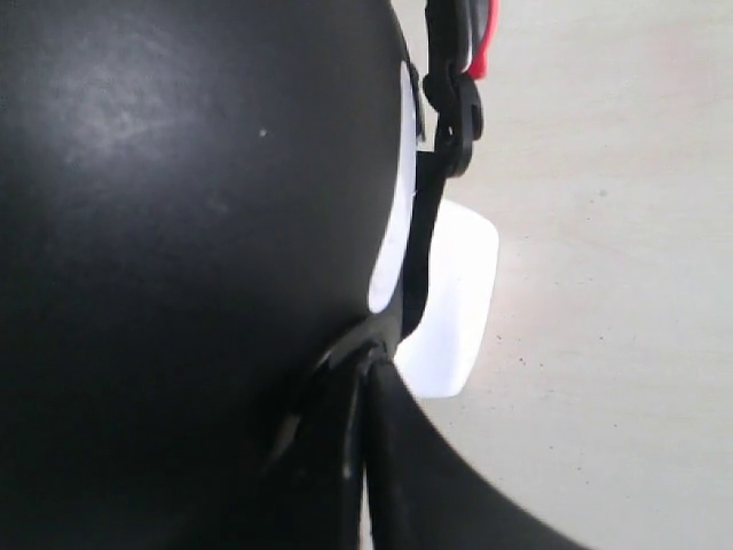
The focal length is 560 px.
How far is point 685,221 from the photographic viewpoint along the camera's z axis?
0.352m

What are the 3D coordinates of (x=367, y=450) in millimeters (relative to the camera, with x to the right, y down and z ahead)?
(0, 33, 95)

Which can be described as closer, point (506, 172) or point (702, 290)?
point (702, 290)

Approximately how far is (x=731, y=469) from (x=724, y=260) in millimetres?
118

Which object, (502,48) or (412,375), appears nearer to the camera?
(412,375)

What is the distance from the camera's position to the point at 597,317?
36.3 cm

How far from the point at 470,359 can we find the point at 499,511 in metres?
0.304

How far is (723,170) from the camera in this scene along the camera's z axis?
0.348 meters

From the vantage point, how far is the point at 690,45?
0.371 metres

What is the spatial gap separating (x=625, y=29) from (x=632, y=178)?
0.352 ft

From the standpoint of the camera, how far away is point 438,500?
0.070 metres

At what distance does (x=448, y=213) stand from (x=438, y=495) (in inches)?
11.46

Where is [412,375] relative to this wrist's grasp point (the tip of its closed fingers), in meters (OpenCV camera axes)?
(0.031, 0.045, 0.237)

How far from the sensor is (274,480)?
0.074 metres

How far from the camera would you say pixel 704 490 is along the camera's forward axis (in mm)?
320

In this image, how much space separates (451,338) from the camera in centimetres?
35.0

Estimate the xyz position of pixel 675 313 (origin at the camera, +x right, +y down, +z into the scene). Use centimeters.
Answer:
(18.7, 3.6, 34.4)

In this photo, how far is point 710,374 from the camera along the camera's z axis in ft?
1.083

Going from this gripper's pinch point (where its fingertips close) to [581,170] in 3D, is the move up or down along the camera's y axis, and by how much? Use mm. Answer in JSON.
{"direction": "up", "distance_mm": 88}

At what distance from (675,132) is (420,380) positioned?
0.745 feet

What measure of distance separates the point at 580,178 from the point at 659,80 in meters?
0.079

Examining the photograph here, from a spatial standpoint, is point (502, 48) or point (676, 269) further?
point (502, 48)

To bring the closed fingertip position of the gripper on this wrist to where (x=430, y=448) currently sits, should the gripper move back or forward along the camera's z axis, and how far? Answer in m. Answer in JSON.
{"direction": "back", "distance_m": 0.037}

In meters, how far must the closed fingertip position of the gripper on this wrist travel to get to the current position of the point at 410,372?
0.242

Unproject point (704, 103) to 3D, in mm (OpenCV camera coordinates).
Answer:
(214, -94, 360)
